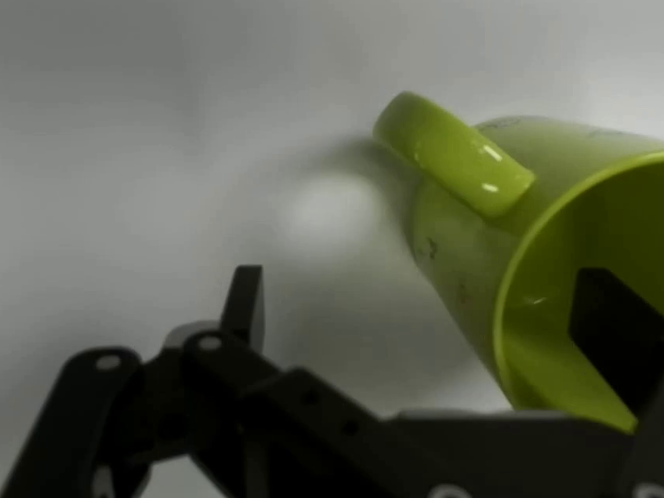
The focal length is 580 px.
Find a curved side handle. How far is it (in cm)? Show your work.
Position in the image: (457, 158)
Endpoints: (433, 180), (471, 128)
Apparent size = √((471 − 433)² + (180 − 128)²) = 64 px
Real size ≈ 1.7 cm
Distance = focal length × real size / apparent size = 580 × 1.7 / 64 = 15.4 cm
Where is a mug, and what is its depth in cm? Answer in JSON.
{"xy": [551, 197], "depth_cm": 14.0}
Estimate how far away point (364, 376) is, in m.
0.254
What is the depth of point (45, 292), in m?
0.234
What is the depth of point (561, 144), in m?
0.160
